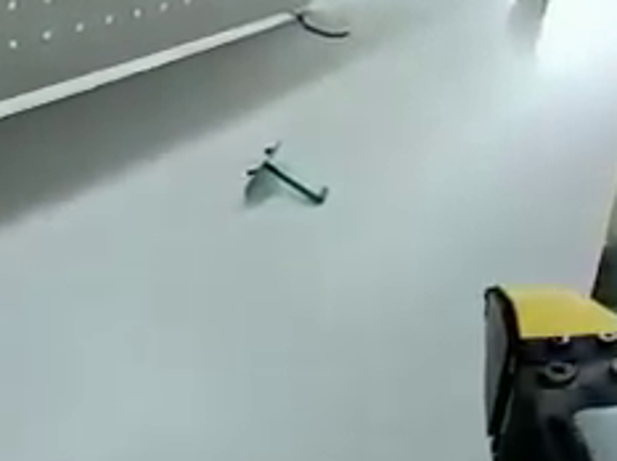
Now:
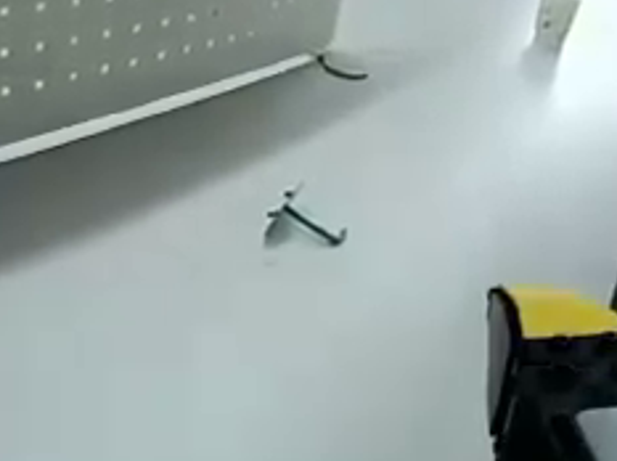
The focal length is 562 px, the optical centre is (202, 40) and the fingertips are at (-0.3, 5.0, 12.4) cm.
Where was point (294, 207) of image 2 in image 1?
[274, 164]
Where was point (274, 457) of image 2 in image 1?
[260, 424]
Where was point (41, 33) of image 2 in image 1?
out of view
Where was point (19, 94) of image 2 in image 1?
out of view
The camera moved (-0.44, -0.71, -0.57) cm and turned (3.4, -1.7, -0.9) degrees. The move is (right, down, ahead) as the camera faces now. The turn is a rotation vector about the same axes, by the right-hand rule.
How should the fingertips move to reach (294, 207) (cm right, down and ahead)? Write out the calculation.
Match in image 1: (274, 164)
Lens distortion: small
Without the rotation = (274, 164) rotated by (-3.4, 1.7, 0.9) degrees = (290, 201)
Shift in y = 201 − 207 = -6 px, too small to triangulate
Estimated depth ≈ 34.5 cm
Right of the camera ≈ 5.9 cm
Down from the camera ≈ 10.7 cm
Offset = (right, down, depth) − fingertips = (5.9, 10.7, 34.5) − (-0.3, 5.0, 12.4) = (6.2, 5.7, 22.1) cm
Would closing now pinch that exact spot? no
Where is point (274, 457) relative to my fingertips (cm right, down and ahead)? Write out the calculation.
Match in image 1: (260, 424)
Lens distortion: too large to triangulate
Estimated depth ≈ 17.8 cm
Right of the camera ≈ 2.9 cm
Down from the camera ≈ 16.6 cm
Offset = (right, down, depth) − fingertips = (2.9, 16.6, 17.8) − (-0.3, 5.0, 12.4) = (3.2, 11.6, 5.4) cm
Would closing now pinch that exact spot? no
